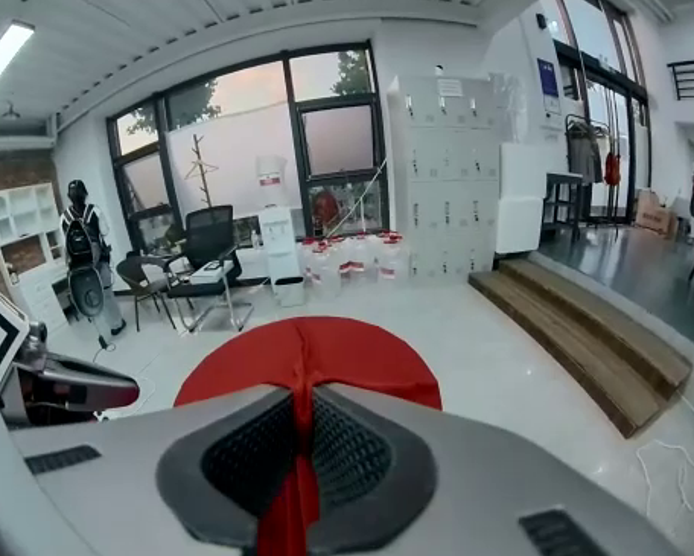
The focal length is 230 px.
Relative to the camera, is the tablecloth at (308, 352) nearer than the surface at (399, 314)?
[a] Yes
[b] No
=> [a]
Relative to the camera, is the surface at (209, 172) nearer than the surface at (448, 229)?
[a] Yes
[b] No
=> [b]
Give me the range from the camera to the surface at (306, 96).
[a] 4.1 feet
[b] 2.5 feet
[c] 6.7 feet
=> [c]
